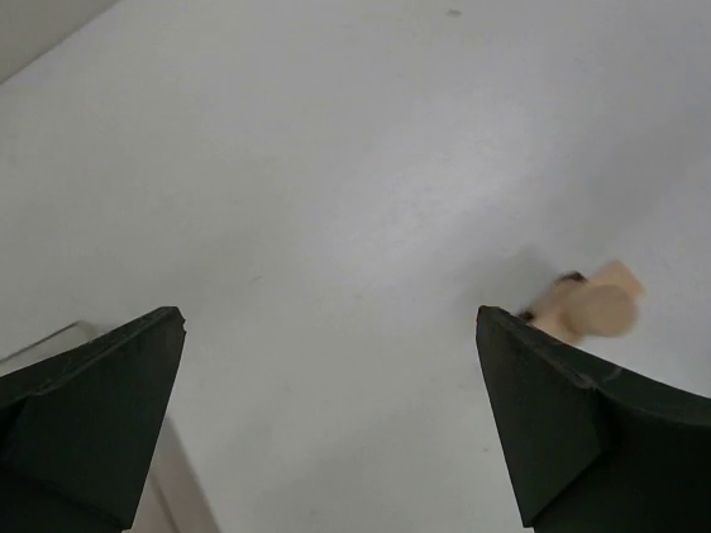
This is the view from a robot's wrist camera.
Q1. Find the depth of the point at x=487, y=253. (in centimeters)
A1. 38.6 cm

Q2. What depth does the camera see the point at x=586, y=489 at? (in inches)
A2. 3.3 in

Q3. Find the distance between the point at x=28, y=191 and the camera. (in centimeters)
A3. 40.5 cm

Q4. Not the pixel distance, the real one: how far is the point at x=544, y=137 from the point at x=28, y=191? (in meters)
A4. 0.427 m

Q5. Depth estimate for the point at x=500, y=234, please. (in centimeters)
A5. 38.7 cm

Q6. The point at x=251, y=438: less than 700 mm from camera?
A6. yes

